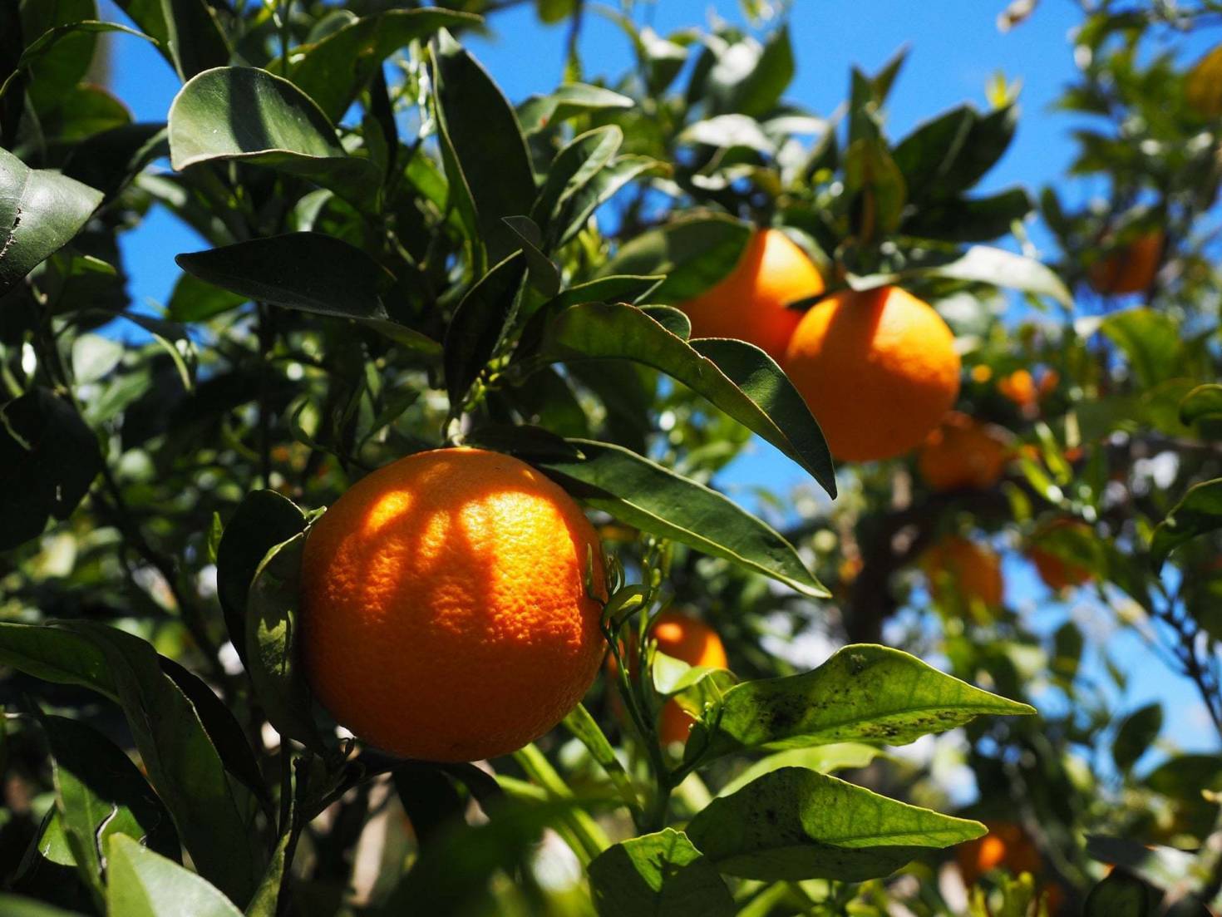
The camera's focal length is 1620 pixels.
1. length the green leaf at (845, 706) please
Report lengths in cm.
~8cm
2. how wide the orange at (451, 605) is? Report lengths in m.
~0.08m
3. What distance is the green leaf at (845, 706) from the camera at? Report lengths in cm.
~40cm
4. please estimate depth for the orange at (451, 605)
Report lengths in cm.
~38cm
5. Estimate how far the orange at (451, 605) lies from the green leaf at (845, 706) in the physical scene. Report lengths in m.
~0.10m
